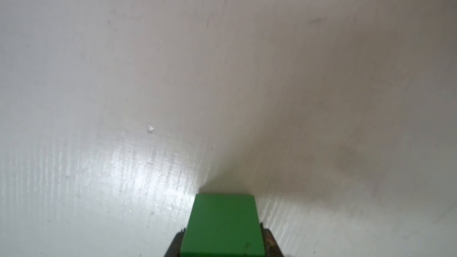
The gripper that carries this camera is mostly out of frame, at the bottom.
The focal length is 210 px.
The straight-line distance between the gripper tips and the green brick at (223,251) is 2.0 centimeters.
